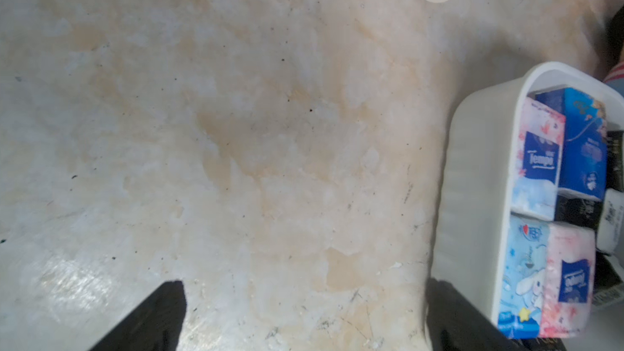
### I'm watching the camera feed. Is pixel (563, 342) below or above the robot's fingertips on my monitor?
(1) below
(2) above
1

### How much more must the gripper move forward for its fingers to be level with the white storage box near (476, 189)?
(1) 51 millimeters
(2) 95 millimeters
2

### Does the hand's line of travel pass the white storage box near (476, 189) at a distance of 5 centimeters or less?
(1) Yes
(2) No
2

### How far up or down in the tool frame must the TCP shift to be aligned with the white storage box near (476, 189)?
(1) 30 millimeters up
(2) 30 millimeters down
2

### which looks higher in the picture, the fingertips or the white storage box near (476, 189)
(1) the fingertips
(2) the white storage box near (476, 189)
2

